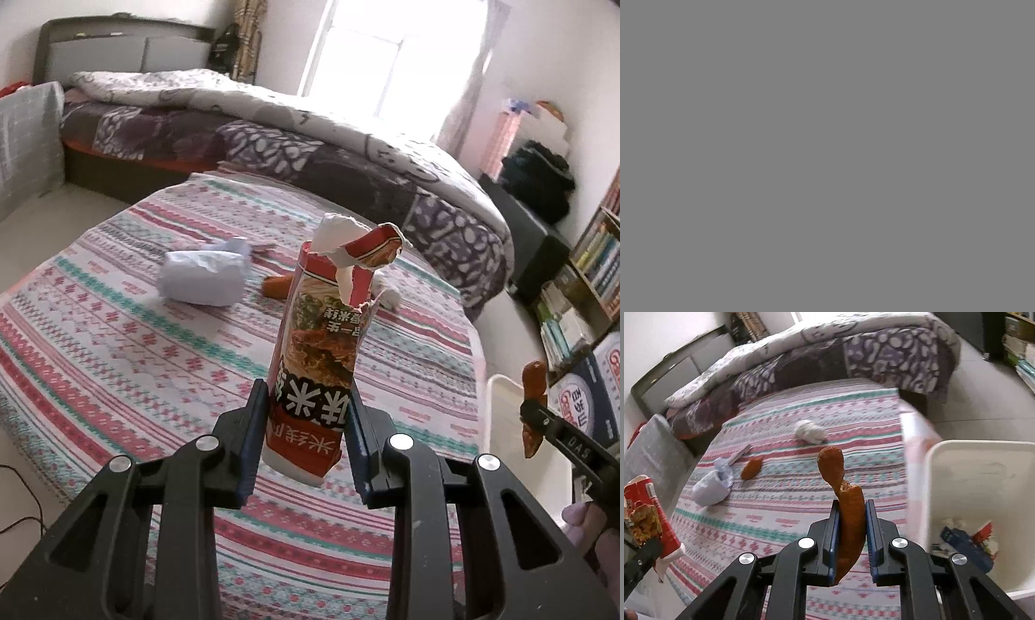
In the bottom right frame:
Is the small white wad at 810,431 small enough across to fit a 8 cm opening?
Yes
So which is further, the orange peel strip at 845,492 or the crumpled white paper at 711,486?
The crumpled white paper
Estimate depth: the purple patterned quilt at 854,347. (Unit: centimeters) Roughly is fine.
Roughly 51 cm
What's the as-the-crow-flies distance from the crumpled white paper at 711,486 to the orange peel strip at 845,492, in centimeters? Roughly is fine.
Roughly 33 cm
